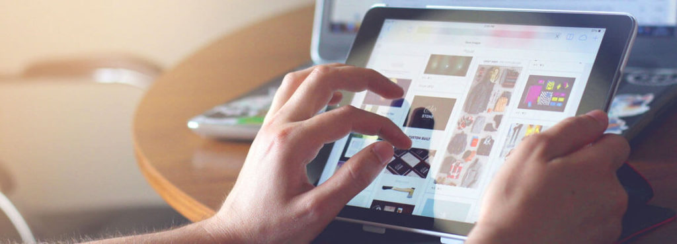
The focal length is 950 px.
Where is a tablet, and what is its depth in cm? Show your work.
Pixel: (473, 102)
Endpoints: (320, 181), (629, 16)
Size in pixels = sqrt((629 - 320)^2 + (181 - 16)^2) = 350 px
Actual size ≈ 22.5 cm
Depth = focal length * actual size / size in pixels = 950 * 22.5 / 350 = 61.1 cm
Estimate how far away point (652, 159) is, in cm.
67.1
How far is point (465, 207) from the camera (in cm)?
57.9
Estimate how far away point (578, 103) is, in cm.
58.5
